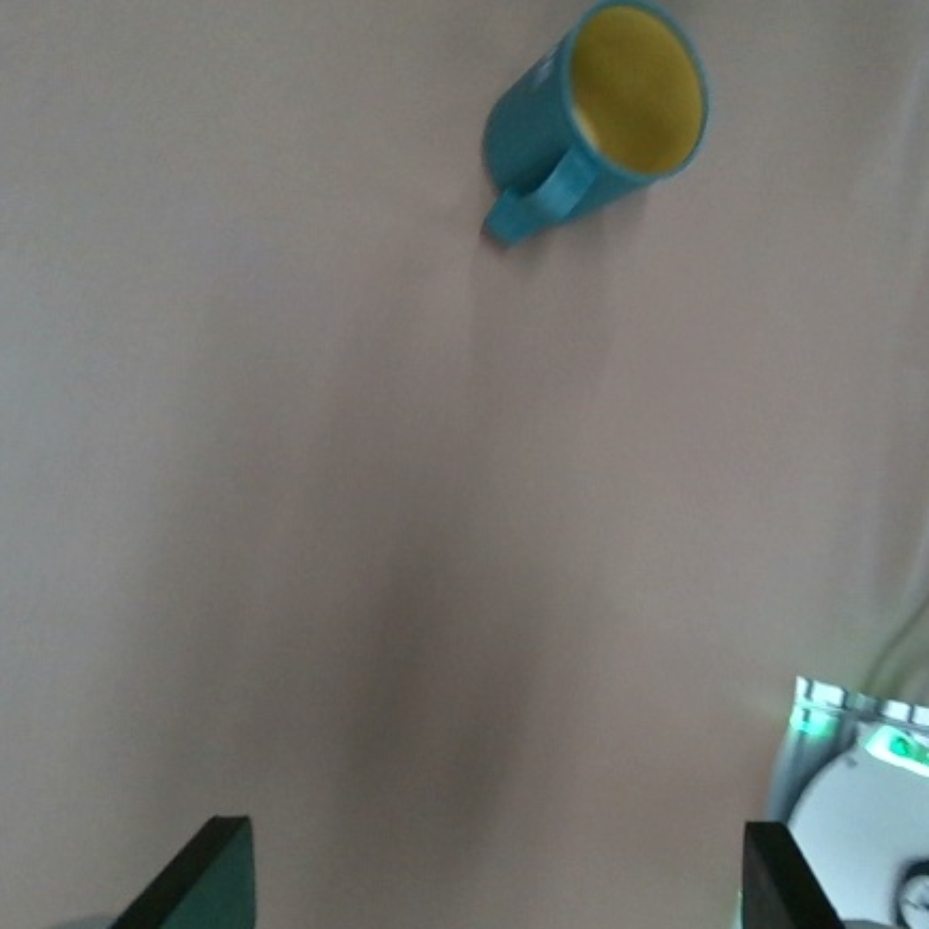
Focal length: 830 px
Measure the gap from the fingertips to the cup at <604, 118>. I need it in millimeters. ~370 millimeters
